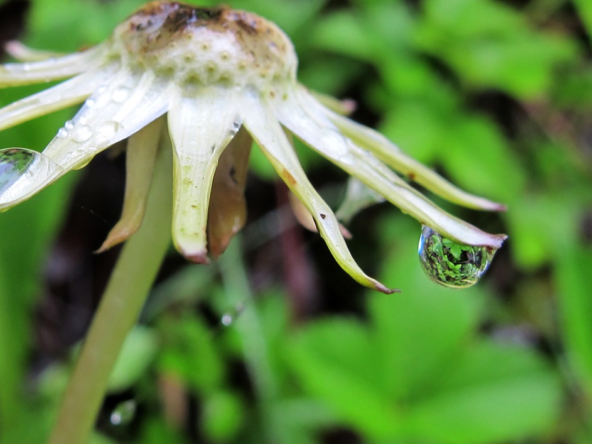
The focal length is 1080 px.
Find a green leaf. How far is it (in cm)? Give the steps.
Pixel: (488, 38)
Edge pixels: (422, 1), (552, 77)
Apparent size = √((552 − 422)² + (77 − 1)²) = 151 px
Actual size ≈ 1.5 cm
Distance from the camera = focal length × actual size / apparent size = 1080 × 1.5 / 151 = 10.7 cm
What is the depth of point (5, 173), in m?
0.044
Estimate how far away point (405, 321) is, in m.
0.091
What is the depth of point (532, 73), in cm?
10.5
